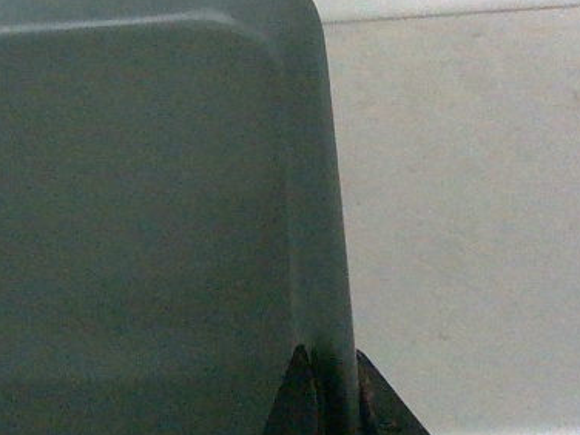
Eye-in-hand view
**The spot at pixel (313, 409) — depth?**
Roughly 8.2 centimeters

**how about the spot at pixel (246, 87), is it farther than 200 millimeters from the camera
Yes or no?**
No

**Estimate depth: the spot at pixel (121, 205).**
Roughly 12.7 centimeters

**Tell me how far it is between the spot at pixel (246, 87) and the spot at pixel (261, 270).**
Roughly 4.9 centimeters

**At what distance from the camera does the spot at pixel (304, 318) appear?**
Roughly 10.9 centimeters

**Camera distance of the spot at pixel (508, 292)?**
Roughly 22.8 centimeters

